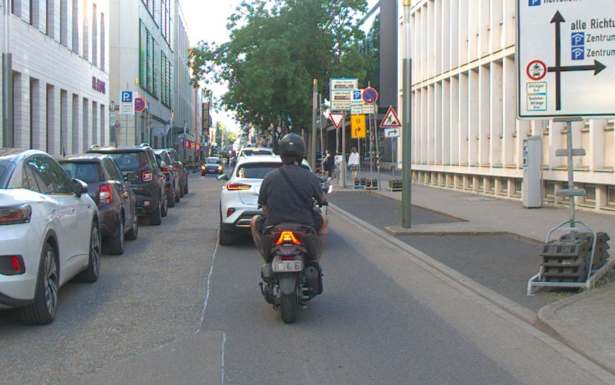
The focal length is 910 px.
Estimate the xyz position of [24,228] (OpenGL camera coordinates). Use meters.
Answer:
(-2.44, -0.30, -7.88)

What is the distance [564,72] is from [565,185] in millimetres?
11602

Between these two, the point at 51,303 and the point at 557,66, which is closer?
the point at 51,303

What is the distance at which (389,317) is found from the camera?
29.5 ft

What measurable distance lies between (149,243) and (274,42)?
40111 millimetres

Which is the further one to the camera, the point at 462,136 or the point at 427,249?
the point at 462,136

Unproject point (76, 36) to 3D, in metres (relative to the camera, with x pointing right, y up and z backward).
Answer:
(-9.07, 5.85, -35.58)

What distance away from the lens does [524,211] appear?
68.6ft

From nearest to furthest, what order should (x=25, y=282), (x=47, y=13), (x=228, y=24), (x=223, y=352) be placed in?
(x=223, y=352), (x=25, y=282), (x=47, y=13), (x=228, y=24)

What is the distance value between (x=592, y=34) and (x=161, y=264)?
21.2ft

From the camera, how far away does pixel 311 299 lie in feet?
28.0

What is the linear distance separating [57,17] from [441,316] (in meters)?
25.1

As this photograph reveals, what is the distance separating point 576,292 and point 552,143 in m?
12.4

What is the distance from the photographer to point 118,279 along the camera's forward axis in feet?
37.7

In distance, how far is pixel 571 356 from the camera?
24.1 ft

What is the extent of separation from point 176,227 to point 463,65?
15197mm

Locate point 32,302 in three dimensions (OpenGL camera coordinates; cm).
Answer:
(-243, -92, -807)

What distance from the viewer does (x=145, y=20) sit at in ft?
201

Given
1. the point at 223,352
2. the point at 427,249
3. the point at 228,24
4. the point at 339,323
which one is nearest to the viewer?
the point at 223,352

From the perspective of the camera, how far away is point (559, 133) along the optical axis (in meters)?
22.2

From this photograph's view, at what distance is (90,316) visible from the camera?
889cm

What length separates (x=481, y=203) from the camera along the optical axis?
24.6 meters

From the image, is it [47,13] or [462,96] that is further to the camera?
[462,96]
